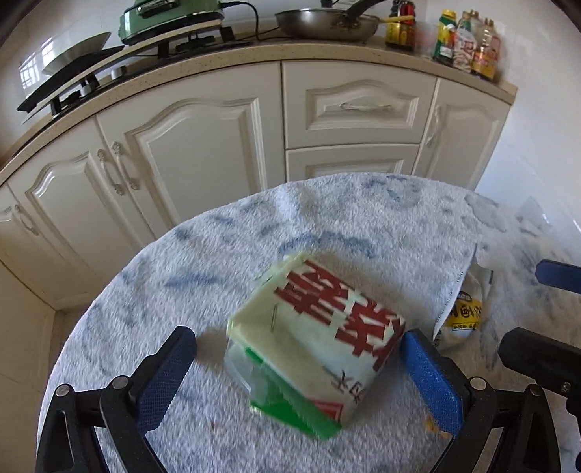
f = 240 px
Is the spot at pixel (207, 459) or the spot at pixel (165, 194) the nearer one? spot at pixel (207, 459)
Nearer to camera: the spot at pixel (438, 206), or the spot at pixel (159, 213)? spot at pixel (438, 206)
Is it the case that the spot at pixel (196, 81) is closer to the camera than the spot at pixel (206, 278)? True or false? false
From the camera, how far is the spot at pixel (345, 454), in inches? 2.5
